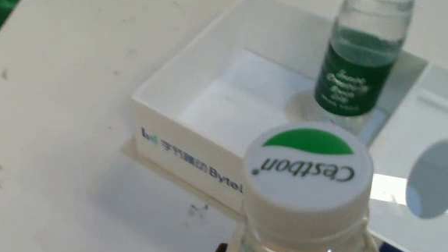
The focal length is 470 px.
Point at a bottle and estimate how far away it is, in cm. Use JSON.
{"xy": [372, 22], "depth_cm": 37.5}
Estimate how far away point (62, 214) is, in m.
0.431
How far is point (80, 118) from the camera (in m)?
0.498
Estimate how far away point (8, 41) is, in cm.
56.8
